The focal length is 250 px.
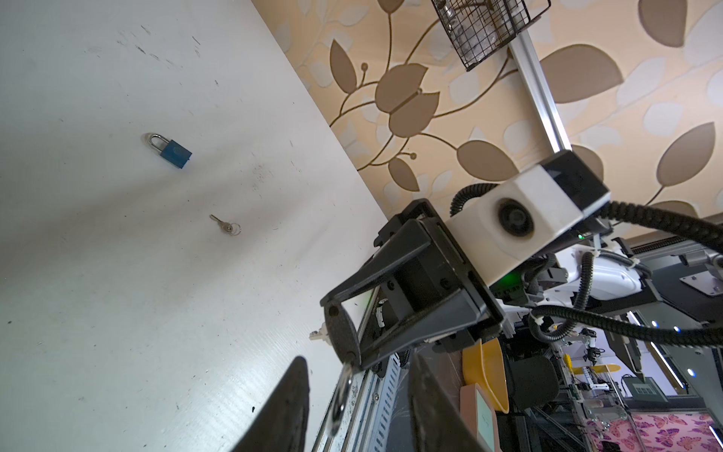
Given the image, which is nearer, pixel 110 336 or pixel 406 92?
pixel 110 336

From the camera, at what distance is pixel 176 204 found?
0.287 metres

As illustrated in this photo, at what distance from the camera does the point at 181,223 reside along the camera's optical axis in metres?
0.283

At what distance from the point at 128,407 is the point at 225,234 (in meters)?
0.173

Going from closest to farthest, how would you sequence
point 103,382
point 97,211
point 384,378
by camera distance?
point 103,382 → point 97,211 → point 384,378

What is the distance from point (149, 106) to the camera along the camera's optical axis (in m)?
0.301

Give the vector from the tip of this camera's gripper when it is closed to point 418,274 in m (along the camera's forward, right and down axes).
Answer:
(0.081, 0.041, -0.019)

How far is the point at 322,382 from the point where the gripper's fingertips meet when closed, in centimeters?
30.7

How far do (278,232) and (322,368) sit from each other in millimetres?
197

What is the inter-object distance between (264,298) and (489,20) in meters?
0.555

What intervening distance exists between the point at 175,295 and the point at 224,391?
105 mm

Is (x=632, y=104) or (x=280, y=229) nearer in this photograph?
(x=280, y=229)

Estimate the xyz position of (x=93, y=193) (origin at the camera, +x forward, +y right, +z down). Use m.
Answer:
(0.235, -0.250, -0.028)

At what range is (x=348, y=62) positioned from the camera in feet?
1.998

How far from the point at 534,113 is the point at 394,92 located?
1.010 ft

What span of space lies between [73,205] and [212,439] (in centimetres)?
23.6

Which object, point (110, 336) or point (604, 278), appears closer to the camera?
point (110, 336)

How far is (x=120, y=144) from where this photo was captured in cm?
26.5

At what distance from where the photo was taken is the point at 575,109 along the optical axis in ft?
1.673

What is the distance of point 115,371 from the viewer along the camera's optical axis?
20.7 centimetres

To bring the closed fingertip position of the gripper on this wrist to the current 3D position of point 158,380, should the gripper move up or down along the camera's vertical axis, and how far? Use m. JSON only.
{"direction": "down", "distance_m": 0.079}

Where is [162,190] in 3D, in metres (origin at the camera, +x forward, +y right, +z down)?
(0.280, -0.222, -0.037)

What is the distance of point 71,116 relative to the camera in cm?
24.1

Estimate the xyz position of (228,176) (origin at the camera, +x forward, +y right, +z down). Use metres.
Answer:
(0.351, -0.185, -0.063)

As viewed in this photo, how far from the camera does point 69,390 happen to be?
0.610 ft

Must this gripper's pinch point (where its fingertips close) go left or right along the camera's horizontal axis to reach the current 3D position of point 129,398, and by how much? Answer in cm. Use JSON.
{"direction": "left", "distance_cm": 19.0}

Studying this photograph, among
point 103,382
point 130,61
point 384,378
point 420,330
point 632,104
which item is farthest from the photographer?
point 632,104
